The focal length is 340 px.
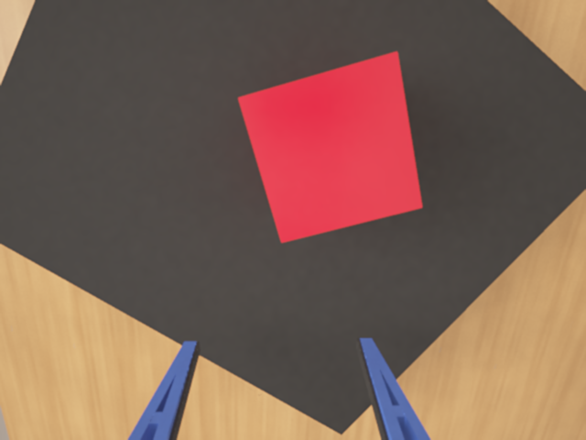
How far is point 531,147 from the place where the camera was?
110 mm

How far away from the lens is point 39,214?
11.8 centimetres

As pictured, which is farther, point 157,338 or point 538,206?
point 157,338

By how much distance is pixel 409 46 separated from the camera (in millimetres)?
101

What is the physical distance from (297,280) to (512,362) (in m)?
0.141

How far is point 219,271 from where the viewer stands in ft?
0.406

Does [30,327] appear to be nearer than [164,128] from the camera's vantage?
No

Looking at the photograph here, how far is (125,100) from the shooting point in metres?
0.106

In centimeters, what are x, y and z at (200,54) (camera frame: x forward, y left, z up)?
(10.2, 2.8, 5.0)

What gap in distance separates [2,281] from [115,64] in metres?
0.138

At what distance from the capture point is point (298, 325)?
131 mm

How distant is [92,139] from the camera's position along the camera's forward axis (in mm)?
110

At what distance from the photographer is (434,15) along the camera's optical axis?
0.098m

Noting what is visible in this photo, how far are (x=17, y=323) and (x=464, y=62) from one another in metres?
0.232

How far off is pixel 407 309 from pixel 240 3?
117 mm

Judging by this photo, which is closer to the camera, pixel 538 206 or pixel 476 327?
pixel 538 206

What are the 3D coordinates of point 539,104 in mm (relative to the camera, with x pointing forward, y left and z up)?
(106, -77, 36)

